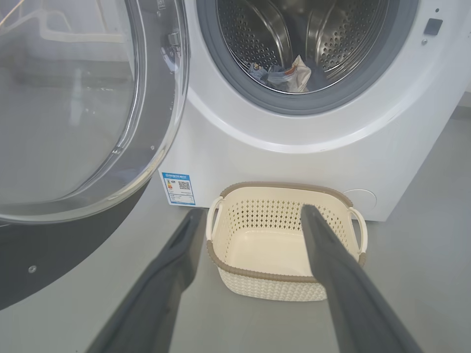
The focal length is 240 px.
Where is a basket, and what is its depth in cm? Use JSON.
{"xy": [256, 244], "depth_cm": 56.3}
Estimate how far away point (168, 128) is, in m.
0.259
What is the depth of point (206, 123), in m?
0.447
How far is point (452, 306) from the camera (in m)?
0.461
